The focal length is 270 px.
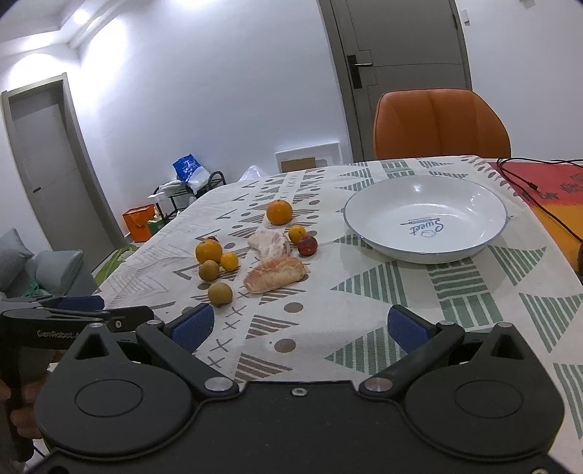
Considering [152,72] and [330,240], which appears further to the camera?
[152,72]

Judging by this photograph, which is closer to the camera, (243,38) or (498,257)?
(498,257)

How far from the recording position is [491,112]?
0.648 meters

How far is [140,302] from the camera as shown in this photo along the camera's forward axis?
320 millimetres

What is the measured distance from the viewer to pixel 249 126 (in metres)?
1.805

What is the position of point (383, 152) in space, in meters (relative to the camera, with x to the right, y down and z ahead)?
(0.242, -0.256, 0.738)

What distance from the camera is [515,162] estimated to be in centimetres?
46.6

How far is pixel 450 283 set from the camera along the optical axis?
9.37 inches

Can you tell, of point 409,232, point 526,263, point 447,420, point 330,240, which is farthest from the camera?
point 330,240

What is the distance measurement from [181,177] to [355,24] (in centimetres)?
163.0

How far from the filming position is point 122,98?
1799mm

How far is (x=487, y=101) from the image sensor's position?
1.162 meters

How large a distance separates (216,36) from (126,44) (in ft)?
3.059

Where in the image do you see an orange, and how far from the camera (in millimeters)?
(208, 251), 360 millimeters

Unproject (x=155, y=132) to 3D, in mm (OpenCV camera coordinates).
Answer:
(-1221, -919, 1944)

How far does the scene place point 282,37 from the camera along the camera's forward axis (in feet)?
4.638

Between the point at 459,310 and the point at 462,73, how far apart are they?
1.807m

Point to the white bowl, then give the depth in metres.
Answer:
(424,239), 0.302 metres

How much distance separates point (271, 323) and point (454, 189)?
308mm
